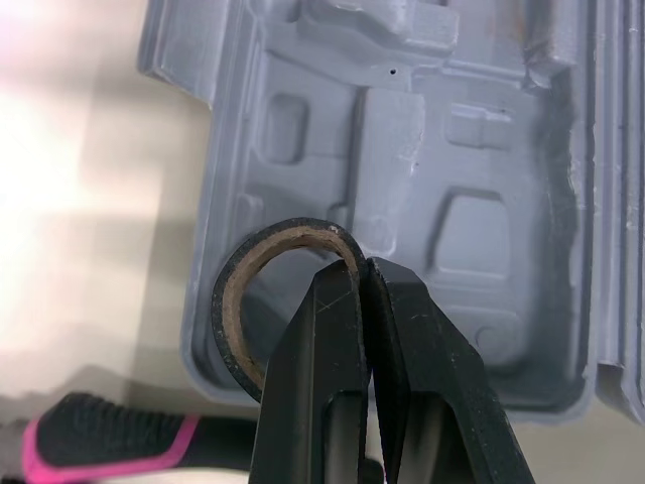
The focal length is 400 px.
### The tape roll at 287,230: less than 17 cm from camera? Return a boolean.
True

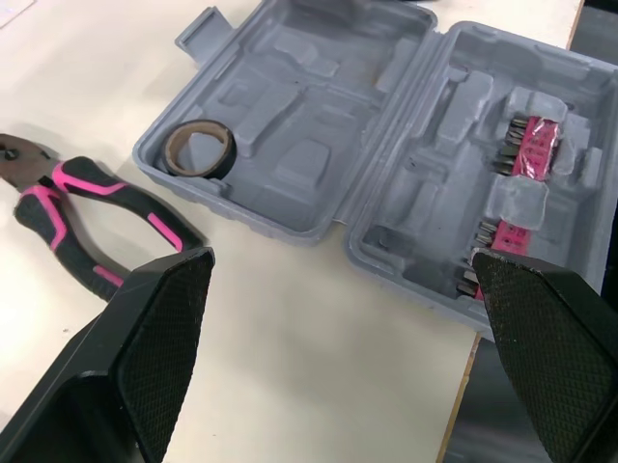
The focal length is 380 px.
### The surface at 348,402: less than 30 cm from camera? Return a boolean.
True

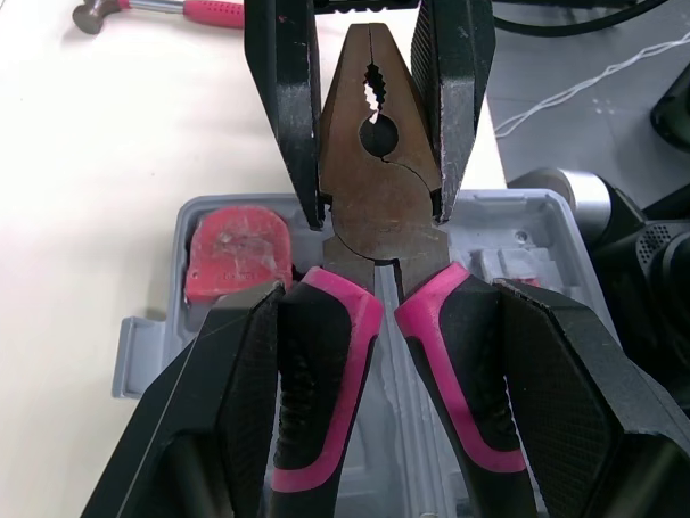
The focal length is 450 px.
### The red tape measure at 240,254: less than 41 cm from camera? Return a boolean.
True

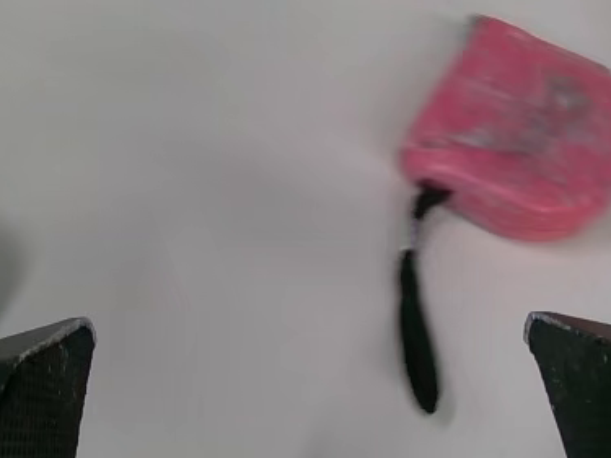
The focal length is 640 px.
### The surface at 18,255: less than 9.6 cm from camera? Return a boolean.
False

